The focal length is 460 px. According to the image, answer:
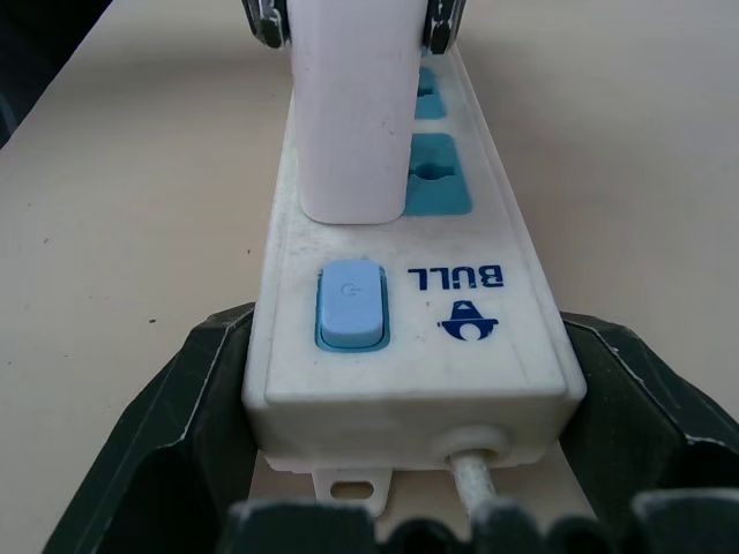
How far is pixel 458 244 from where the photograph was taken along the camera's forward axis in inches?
3.60

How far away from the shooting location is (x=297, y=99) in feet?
0.27

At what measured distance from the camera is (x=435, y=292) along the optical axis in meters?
0.08

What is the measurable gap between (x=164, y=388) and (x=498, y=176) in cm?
8.4

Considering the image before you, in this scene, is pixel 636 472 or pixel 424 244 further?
pixel 424 244

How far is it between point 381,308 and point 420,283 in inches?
0.44

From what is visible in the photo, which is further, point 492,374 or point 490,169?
point 490,169

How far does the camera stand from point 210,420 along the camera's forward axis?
0.204ft

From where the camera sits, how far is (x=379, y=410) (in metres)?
0.07

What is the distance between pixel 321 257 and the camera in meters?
0.09

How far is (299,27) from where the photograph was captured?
0.07m

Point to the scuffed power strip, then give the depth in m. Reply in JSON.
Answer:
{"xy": [463, 334], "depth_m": 0.076}

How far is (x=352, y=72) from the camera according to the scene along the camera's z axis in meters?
0.07

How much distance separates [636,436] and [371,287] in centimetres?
4.6

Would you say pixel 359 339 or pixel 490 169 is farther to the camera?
pixel 490 169

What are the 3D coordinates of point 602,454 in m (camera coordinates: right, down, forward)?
(0.037, 0.028, 0.070)

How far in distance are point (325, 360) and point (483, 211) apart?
1.93 inches

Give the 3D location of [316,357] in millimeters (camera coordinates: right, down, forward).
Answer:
(-7, 13, 73)
